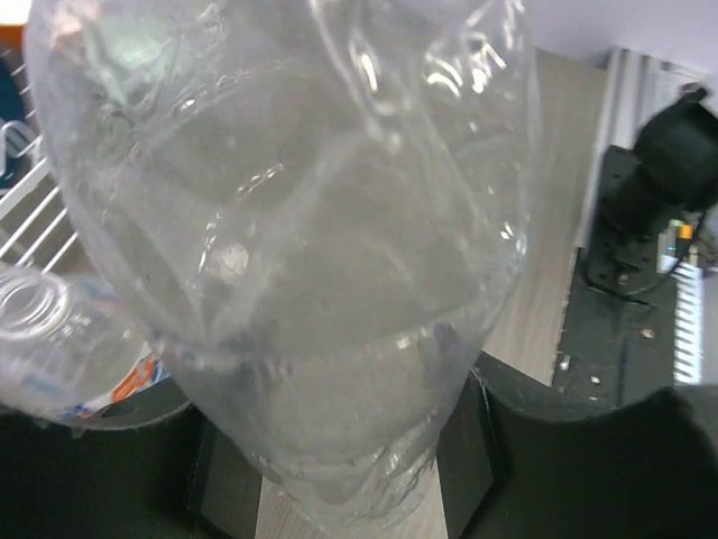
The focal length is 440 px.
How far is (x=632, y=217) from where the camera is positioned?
43.0 centimetres

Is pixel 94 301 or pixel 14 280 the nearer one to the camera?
pixel 14 280

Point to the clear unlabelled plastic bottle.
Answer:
(304, 258)

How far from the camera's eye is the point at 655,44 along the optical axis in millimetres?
600

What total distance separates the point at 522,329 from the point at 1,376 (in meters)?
0.372

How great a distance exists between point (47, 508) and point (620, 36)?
769 mm

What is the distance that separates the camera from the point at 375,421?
0.215 ft

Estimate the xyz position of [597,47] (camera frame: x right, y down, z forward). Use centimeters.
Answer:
(34.0, -32.2, 62.5)

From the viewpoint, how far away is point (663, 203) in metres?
0.396

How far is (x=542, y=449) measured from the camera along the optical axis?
5.6cm

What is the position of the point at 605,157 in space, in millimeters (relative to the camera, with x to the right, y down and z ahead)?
(287, -134, 511)

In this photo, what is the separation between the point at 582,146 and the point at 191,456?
1.880 feet

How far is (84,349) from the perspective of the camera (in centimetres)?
20.3

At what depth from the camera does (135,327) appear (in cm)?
22.9

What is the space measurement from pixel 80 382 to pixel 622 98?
66.3cm

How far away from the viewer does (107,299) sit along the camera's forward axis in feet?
0.719

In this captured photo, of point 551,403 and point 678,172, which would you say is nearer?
point 551,403

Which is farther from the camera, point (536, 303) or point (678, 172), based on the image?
point (536, 303)
